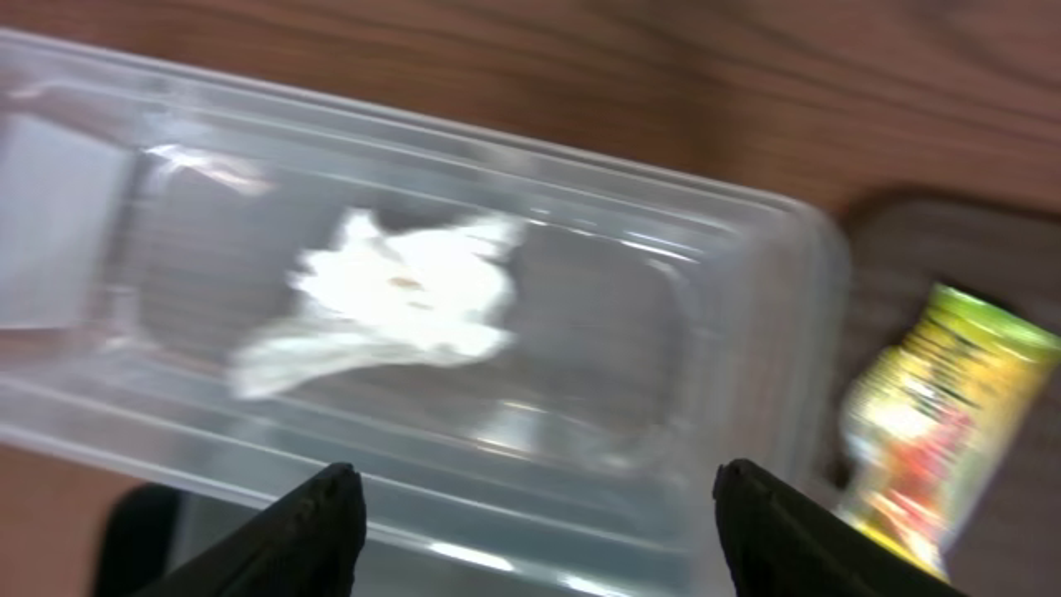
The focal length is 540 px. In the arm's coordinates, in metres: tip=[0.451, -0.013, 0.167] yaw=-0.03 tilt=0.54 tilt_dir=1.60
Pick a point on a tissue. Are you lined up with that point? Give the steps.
Tissue: pixel (390, 299)
Going straight down, the gripper lands at: (545, 397)
Offset right in the picture ≈ -0.077 m
Offset up in the picture ≈ 0.047 m
Picture right, in the arm's axes = (cos(yaw), sin(yaw)) = (cos(-0.03), sin(-0.03)) = (1.000, -0.030)
Picture up, in the arm's axes = (-sin(yaw), cos(yaw)) = (0.030, 1.000)
Move = offset right × picture right + offset up × picture up = -0.077 × (1.000, -0.030) + 0.047 × (0.030, 1.000) = (-0.076, 0.049) m
Target = tip + move = (0.451, -0.013) + (-0.076, 0.049) = (0.375, 0.036) m
Length of the move = √((-0.076)² + 0.049²) = 0.090 m
Lined up (within 0.02 m)? 0.090 ≥ 0.02, so no
